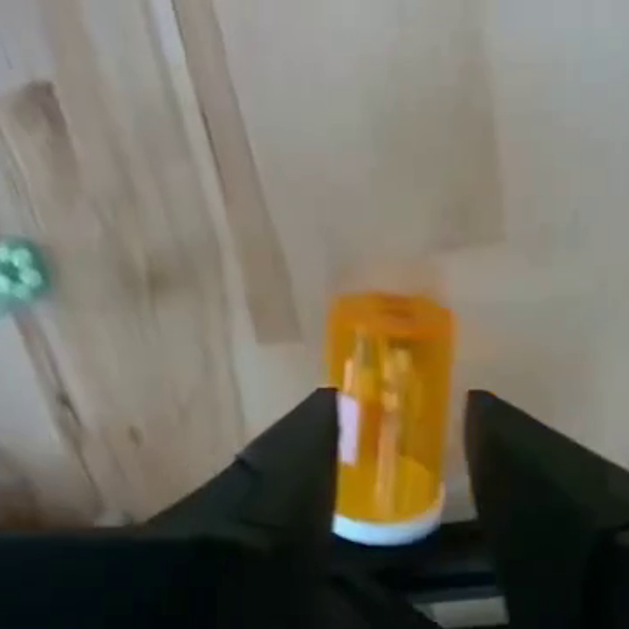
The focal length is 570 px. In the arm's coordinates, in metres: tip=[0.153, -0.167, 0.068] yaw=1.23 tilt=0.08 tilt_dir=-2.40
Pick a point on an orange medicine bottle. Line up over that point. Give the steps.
Orange medicine bottle: pixel (390, 409)
Where the gripper would land: (410, 350)
Gap right in the picture ≈ -0.005 m
Gap up in the picture ≈ -0.012 m
Picture right, in the arm's axes = (cos(yaw), sin(yaw)) = (cos(1.23), sin(1.23)) = (0.334, 0.942)
Picture up, in the arm's axes = (-sin(yaw), cos(yaw)) = (-0.942, 0.334)
Move = gap right × picture right + gap up × picture up = -0.005 × (0.334, 0.942) + (-0.012) × (-0.942, 0.334) = (0.010, -0.009) m
Goal = tip + move = (0.153, -0.167) + (0.010, -0.009) = (0.163, -0.176) m
Distance to move = √(0.010² + (-0.009)²) = 0.013 m
Lined up before the move (within 0.02 m)? 0.013 < 0.02, so yes
